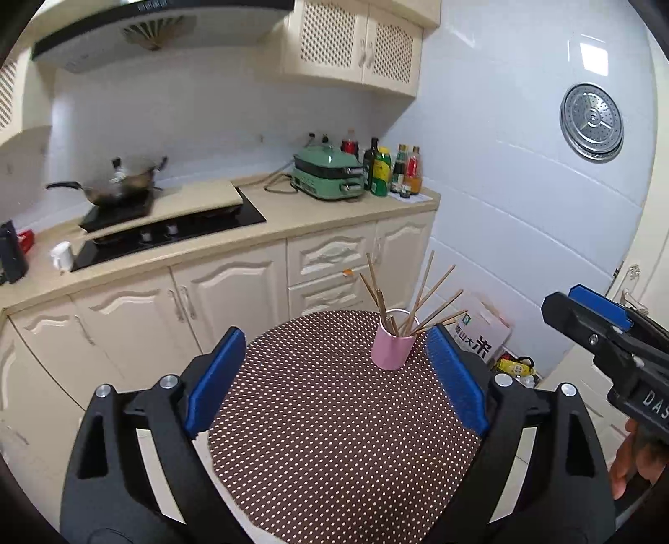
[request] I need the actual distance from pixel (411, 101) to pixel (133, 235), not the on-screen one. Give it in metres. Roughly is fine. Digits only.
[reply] 1.44
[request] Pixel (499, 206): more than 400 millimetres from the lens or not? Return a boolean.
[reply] true
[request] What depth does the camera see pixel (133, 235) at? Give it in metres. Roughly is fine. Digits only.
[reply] 0.69
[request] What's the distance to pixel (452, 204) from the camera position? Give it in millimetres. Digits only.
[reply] 1152
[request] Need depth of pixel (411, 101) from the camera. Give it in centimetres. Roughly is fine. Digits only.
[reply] 113
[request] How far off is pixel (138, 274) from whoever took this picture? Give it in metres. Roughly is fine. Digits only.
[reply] 0.62
